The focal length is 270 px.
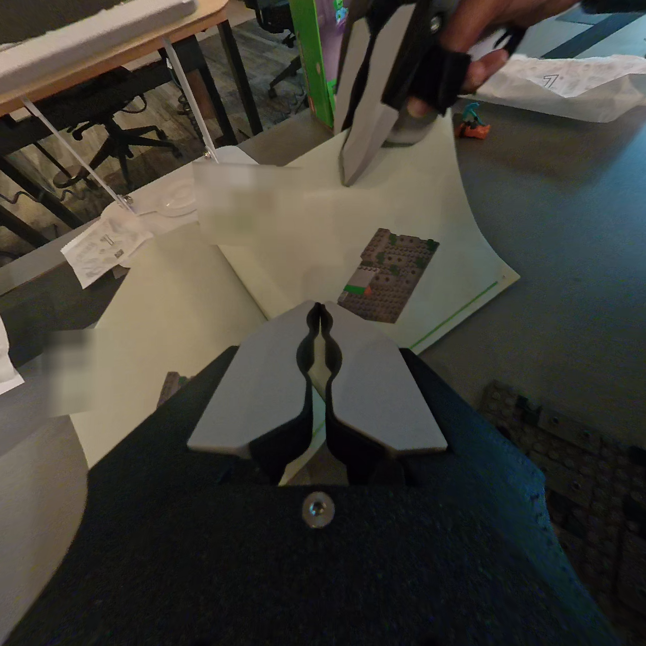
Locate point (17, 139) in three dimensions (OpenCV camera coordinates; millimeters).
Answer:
(-1159, -698, 1028)

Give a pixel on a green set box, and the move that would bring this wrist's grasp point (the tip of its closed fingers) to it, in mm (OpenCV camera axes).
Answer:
[314, 63], offset (-10, -339, 219)

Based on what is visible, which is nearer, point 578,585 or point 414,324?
point 578,585

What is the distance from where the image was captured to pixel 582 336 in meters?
0.205

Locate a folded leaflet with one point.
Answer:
(105, 244)

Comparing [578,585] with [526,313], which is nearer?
[578,585]

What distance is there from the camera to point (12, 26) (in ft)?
0.683

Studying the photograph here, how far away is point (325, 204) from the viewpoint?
207mm

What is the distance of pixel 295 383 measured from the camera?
8.0 centimetres

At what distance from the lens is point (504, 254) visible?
252mm

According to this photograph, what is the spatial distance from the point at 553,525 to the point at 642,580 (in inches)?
1.53

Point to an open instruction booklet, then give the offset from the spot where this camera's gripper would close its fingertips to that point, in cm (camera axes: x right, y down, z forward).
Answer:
(349,216), offset (2.2, -7.5, 7.1)

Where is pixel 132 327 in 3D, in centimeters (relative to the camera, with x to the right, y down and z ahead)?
(-13.9, 0.3, 19.8)

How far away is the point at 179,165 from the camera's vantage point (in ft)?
6.081

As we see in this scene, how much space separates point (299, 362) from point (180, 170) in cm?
46.0

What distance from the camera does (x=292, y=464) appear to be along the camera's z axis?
0.630 feet

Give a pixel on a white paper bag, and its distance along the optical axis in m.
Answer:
(559, 80), 0.364 m

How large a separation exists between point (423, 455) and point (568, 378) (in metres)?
0.199

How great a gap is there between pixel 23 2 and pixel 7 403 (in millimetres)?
333

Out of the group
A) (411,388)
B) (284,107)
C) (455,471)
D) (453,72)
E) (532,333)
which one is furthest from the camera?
(284,107)

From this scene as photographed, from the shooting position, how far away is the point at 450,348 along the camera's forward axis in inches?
8.53
